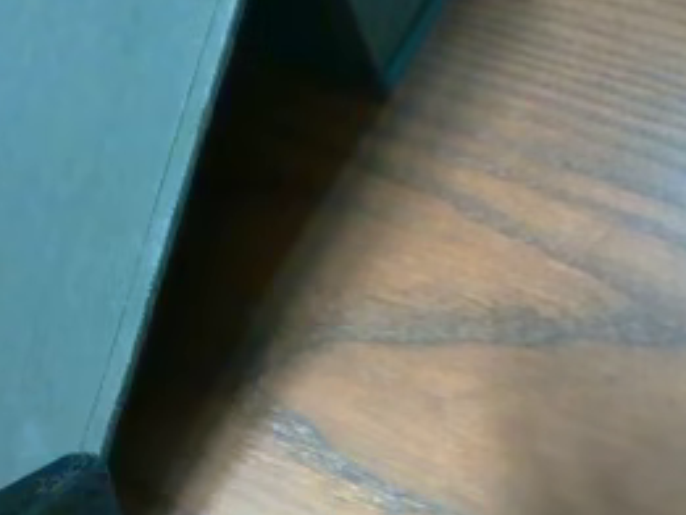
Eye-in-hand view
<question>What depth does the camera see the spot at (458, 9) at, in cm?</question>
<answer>23.3cm</answer>
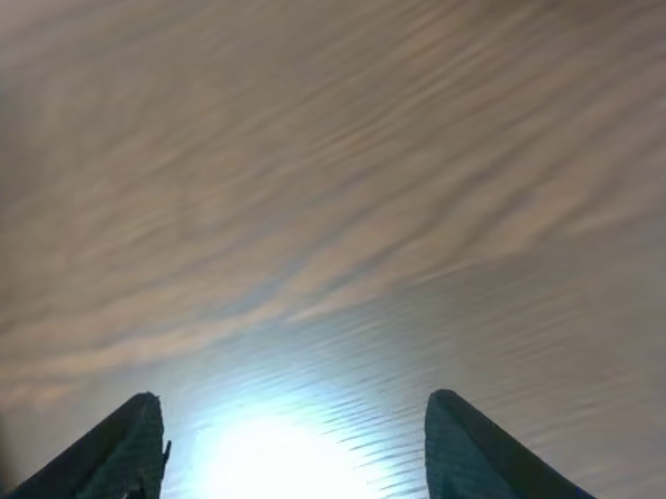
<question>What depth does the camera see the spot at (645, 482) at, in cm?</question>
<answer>26.9cm</answer>
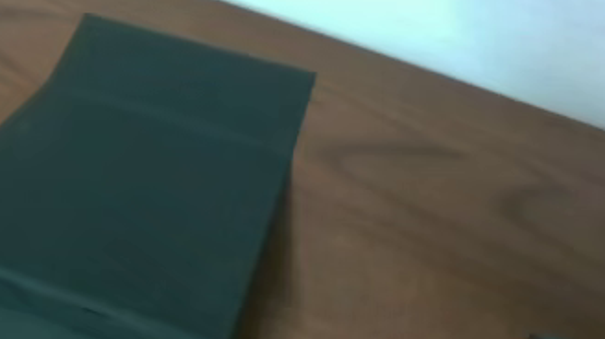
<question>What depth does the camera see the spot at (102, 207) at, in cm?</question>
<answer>35.7cm</answer>
